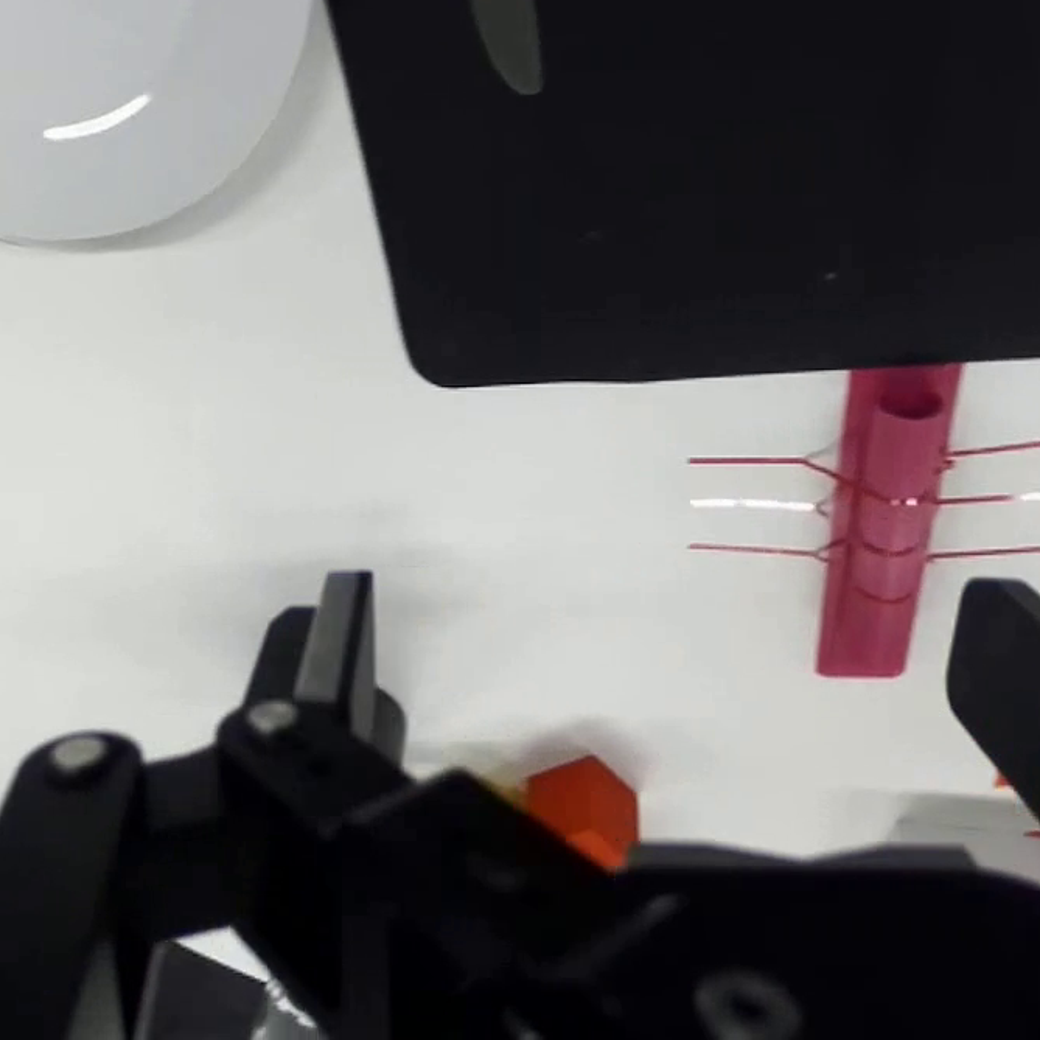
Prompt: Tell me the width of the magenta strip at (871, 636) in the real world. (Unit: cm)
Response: 4.1 cm, roughly.

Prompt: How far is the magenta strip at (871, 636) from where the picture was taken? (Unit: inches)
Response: Around 19.7 in.

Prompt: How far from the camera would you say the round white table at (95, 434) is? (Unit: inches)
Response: Around 20.4 in.

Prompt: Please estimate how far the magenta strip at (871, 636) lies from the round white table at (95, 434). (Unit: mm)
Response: Best guess: 384 mm.

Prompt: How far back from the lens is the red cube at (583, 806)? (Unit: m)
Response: Approximately 0.612 m.

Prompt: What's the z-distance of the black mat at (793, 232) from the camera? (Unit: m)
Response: It's 0.402 m away.

